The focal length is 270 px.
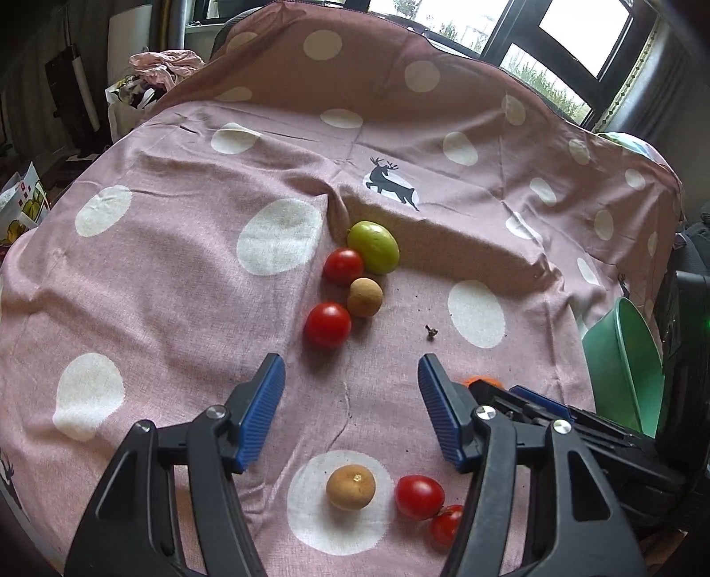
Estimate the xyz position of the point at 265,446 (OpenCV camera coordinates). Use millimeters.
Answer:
(-42, 72, 105)

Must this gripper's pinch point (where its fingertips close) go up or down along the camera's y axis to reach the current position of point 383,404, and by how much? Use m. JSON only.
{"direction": "down", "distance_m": 0.038}

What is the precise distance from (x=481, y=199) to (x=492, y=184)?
0.192 feet

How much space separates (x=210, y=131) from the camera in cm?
26.7

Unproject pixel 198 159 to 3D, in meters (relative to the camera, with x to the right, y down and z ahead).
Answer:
(-0.166, -0.138, 0.228)

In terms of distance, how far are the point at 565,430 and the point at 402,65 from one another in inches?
20.89

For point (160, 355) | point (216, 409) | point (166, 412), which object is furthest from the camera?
point (160, 355)

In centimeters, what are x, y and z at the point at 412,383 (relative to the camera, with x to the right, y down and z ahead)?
(3.9, 6.4, 17.7)

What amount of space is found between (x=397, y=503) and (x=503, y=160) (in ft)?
1.653

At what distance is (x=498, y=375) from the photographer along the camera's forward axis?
7.79 inches

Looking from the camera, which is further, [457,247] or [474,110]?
[474,110]

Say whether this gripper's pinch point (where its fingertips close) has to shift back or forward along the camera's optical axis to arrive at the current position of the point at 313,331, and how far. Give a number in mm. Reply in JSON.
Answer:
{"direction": "forward", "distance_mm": 30}

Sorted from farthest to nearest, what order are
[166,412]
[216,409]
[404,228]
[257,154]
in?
[257,154], [404,228], [166,412], [216,409]

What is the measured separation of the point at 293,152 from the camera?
25.7 centimetres

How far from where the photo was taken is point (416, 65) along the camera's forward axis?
0.353 meters

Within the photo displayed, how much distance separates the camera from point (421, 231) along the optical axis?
230 millimetres

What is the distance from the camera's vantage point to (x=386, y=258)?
206 mm

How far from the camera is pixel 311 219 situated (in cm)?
19.3

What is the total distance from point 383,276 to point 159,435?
0.630 ft

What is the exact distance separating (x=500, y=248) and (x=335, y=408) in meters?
0.214

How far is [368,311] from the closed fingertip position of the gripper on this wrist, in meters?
0.059

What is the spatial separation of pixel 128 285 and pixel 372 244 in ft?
0.625

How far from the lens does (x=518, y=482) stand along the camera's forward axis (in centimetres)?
14.3

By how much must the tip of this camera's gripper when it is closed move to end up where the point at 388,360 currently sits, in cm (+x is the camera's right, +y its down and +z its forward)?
(2.3, 1.3, 5.2)

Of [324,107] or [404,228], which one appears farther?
[324,107]

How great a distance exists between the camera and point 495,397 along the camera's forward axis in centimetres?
12.6

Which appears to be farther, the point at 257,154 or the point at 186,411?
the point at 257,154
